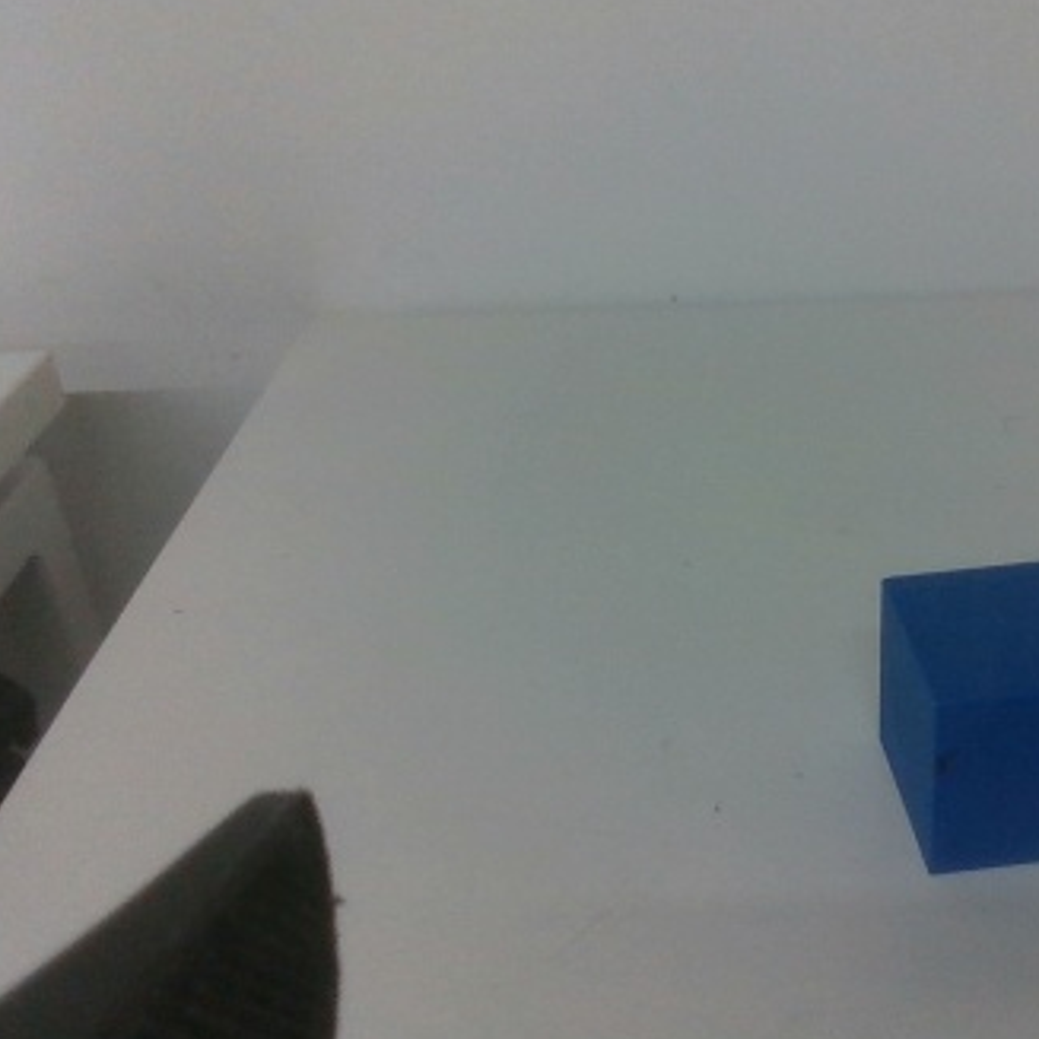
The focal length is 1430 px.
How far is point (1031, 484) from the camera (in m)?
0.490
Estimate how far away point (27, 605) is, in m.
0.627
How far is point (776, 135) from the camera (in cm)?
60.6
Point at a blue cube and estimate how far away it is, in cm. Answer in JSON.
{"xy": [1015, 672], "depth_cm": 31.4}
